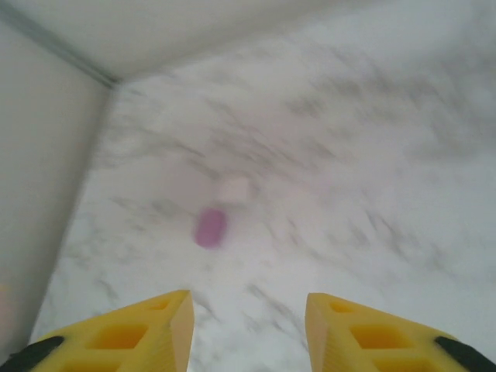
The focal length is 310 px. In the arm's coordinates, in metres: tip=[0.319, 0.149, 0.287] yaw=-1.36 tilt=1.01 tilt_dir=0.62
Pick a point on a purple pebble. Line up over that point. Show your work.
Purple pebble: pixel (212, 221)
Spot straight below the gripper: (398, 321)
Gap right in the image ≈ -0.223 m
Gap up in the image ≈ 0.139 m
Image right, in the arm's axes = (cos(yaw), sin(yaw)) = (cos(-1.36), sin(-1.36)) = (0.209, -0.978)
Image up, in the arm's axes = (-sin(yaw), cos(yaw)) = (0.978, 0.209)
Move = gap right · image right + gap up · image up = -0.223 · (0.209, -0.978) + 0.139 · (0.978, 0.209) = (0.089, 0.247) m
Goal = tip + move = (0.319, 0.149) + (0.089, 0.247) = (0.408, 0.396) m
Length of the move = √(0.089² + 0.247²) = 0.263 m
Lined up already (within 0.02 m)? 0.263 ≥ 0.02, so no
